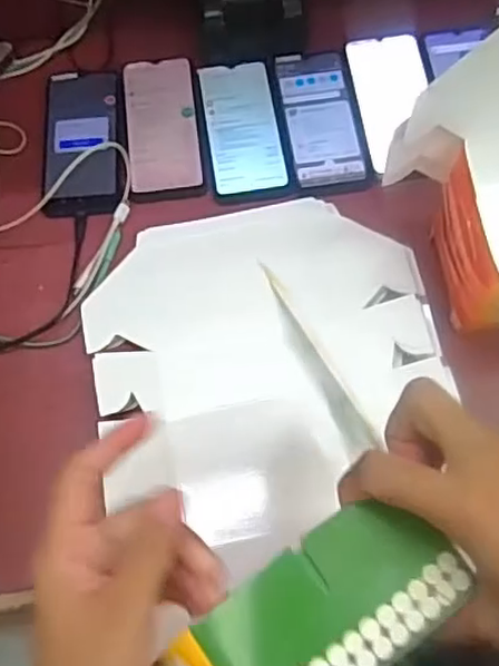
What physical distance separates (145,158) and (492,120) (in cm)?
32.5

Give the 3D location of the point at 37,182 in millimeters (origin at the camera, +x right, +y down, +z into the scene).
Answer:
(-204, -145, 679)

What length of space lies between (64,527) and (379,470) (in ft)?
0.462

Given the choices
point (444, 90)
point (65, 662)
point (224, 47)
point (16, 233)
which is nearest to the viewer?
point (65, 662)

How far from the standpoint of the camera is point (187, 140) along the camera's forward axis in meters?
0.705

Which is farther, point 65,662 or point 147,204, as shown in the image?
point 147,204

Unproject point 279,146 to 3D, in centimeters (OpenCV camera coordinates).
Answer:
(2.9, -18.3, 69.5)

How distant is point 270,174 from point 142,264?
0.153 meters

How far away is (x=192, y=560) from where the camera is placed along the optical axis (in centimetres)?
31.1

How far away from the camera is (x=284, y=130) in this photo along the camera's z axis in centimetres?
70.2

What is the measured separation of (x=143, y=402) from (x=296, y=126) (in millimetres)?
317

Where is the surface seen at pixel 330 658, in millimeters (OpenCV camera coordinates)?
(32, 130, 285)

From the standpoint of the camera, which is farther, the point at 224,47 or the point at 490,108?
the point at 224,47

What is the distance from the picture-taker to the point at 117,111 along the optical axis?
2.343ft

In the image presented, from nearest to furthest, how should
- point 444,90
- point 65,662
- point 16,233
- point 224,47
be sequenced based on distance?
point 65,662 < point 444,90 < point 16,233 < point 224,47

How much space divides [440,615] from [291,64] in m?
0.593

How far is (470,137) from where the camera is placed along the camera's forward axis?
1.800ft

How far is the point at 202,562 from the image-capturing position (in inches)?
12.33

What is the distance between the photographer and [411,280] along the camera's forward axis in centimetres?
63.3

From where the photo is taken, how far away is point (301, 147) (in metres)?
0.694

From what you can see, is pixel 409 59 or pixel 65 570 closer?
pixel 65 570

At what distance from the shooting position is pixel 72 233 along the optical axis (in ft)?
2.179

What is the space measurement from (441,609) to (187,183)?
19.32 inches
